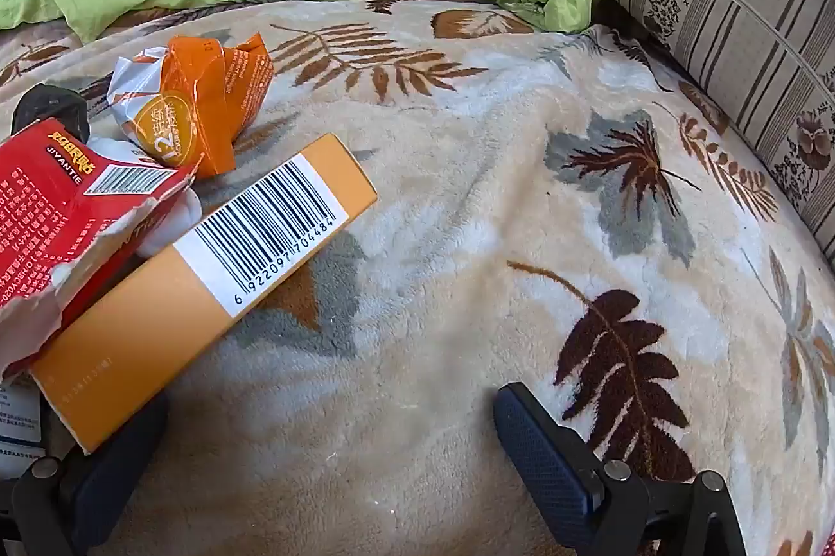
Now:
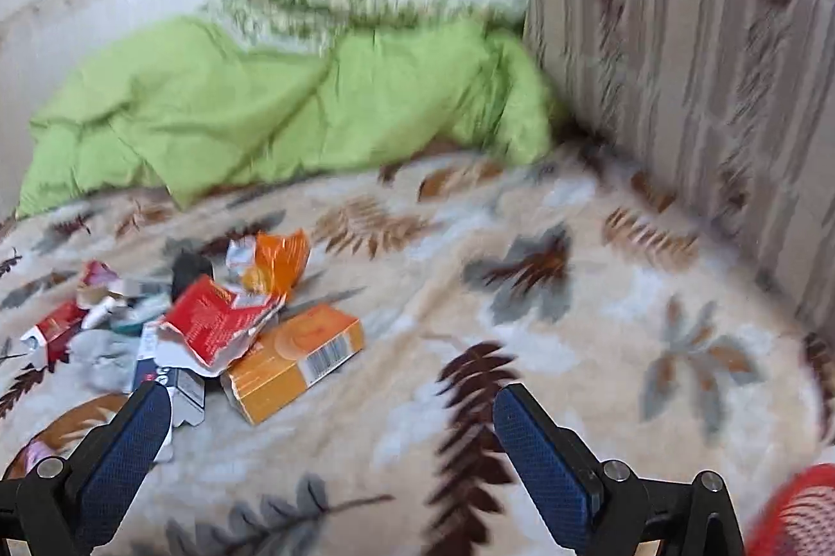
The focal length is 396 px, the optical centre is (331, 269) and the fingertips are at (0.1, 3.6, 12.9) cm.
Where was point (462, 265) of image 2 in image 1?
[546, 134]
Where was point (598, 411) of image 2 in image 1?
[759, 432]
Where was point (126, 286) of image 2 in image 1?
out of view
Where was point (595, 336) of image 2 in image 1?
[730, 297]
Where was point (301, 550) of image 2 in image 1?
out of view
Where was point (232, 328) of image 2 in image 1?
[64, 251]
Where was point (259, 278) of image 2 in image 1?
[166, 123]
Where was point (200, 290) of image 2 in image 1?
[16, 156]
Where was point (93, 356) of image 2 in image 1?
out of view
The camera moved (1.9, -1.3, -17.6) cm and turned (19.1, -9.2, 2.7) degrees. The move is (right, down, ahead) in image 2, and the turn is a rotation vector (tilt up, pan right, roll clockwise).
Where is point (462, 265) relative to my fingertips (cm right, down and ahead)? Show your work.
In image 1: (546, 134)
Lens distortion: too large to triangulate
Depth ≈ 34.9 cm
Right of the camera ≈ 12.0 cm
Down from the camera ≈ -0.4 cm
From the fingertips = (right, down, depth) − fingertips = (12.0, -0.4, 34.9) − (0.1, 3.6, 12.9) = (11.9, -4.0, 22.0) cm
Between the fingers? no
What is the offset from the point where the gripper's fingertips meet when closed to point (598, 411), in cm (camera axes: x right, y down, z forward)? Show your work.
In image 1: (759, 432)
Lens distortion: too large to triangulate
Depth ≈ 19.9 cm
Right of the camera ≈ 17.2 cm
Down from the camera ≈ 9.1 cm
From the fingertips = (right, down, depth) − fingertips = (17.2, 9.1, 19.9) − (0.1, 3.6, 12.9) = (17.1, 5.5, 7.0) cm
Between the fingers? no
